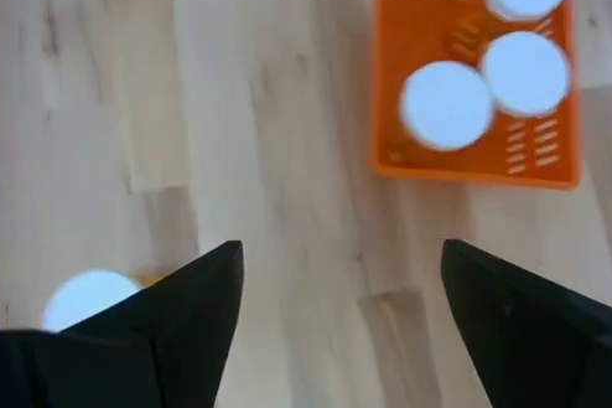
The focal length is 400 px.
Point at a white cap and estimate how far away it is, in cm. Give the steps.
Position in the image: (446, 99)
Endpoints: (400, 106), (492, 106)
Size in pixels = 492 - 400 = 92 px
Physical size ≈ 4.6 cm
Depth = focal length * physical size / size in pixels = 400 * 4.6 / 92 = 20.0 cm
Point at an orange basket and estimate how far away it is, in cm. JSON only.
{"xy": [437, 25], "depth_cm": 28.0}
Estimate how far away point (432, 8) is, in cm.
28.0
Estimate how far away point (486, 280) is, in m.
0.083
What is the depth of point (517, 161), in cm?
25.2
